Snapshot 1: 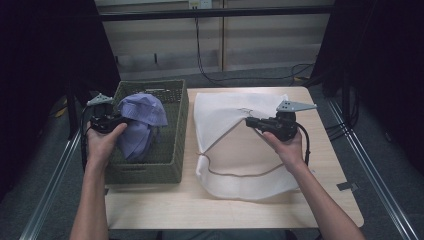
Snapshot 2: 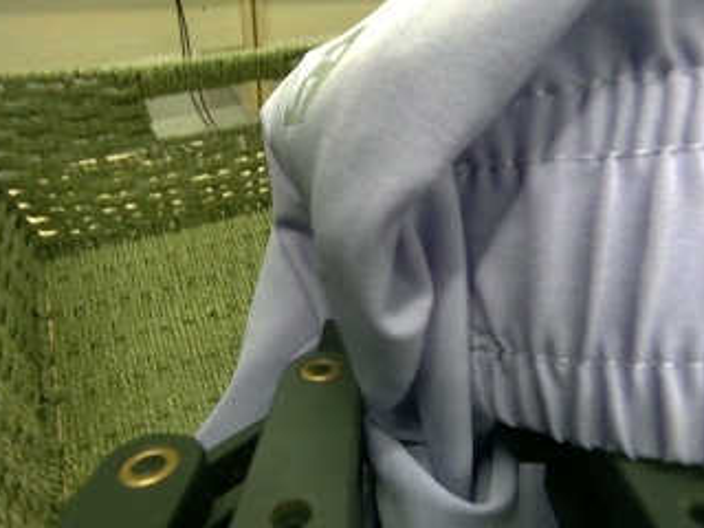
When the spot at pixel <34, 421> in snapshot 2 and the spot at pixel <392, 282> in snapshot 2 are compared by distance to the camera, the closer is the spot at pixel <392, 282> in snapshot 2.
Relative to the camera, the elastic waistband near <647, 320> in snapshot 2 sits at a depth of 5.3 cm.
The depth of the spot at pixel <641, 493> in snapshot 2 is 4.9 cm.
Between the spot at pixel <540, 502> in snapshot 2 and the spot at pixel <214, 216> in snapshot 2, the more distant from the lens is the spot at pixel <214, 216> in snapshot 2.
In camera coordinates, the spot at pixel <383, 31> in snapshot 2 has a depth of 5.8 cm.
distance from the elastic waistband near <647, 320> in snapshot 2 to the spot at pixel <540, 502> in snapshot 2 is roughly 3.6 cm
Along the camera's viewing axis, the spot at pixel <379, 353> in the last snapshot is 6.7 cm out.
